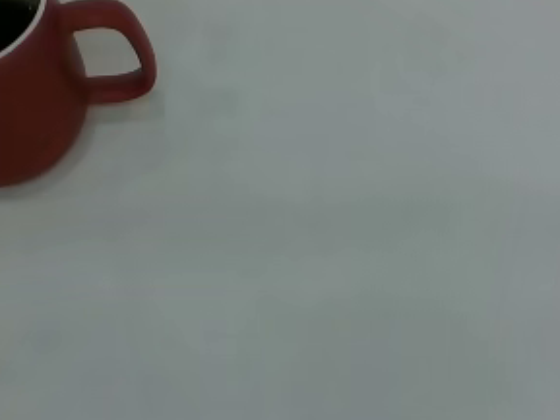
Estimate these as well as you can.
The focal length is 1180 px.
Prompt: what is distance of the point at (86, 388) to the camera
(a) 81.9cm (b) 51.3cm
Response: (b) 51.3cm

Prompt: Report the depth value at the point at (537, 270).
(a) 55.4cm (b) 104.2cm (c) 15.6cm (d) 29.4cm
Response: (a) 55.4cm

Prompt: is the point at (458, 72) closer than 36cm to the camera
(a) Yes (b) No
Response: (b) No

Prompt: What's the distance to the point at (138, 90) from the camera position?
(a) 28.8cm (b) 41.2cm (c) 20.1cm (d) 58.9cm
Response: (d) 58.9cm

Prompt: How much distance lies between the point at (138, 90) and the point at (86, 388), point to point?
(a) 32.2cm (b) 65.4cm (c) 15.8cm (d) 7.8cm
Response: (c) 15.8cm

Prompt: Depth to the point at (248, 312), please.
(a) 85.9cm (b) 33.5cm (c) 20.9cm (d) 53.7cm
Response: (d) 53.7cm

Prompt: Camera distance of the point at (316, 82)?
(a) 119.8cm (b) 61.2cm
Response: (b) 61.2cm

